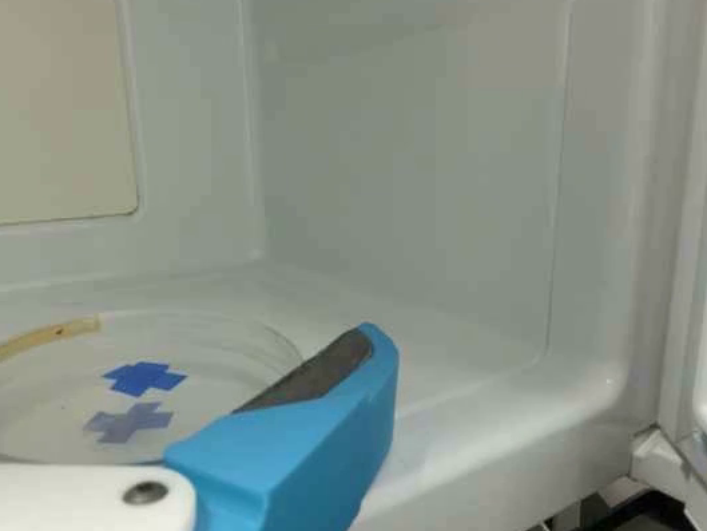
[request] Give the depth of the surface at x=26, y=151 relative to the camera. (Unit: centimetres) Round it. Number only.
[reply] 32
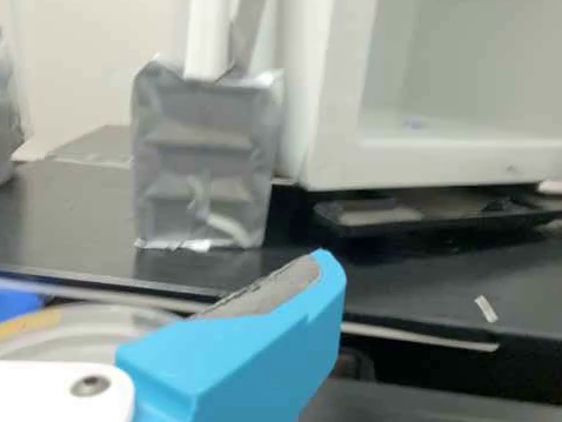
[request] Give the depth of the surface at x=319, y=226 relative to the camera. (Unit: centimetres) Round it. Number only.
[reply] 40
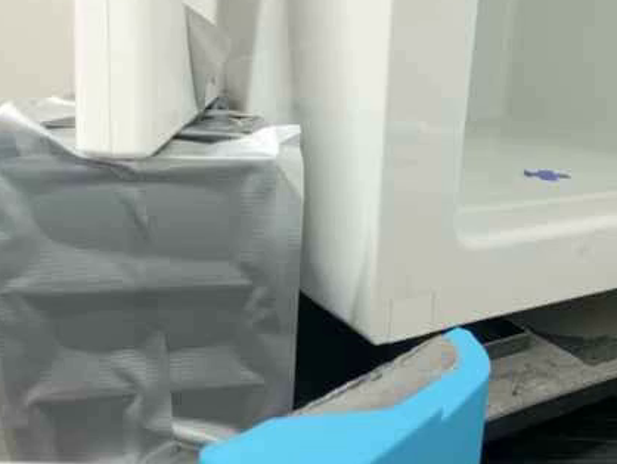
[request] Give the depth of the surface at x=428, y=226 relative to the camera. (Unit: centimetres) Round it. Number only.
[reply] 22
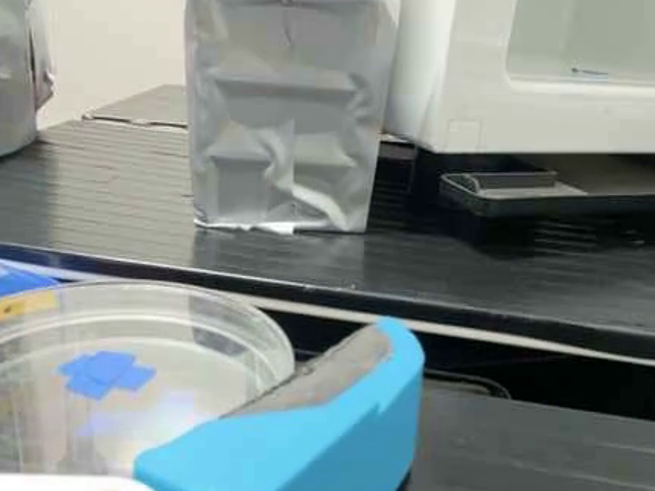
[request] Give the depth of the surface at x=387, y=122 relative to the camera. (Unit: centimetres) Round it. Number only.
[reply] 36
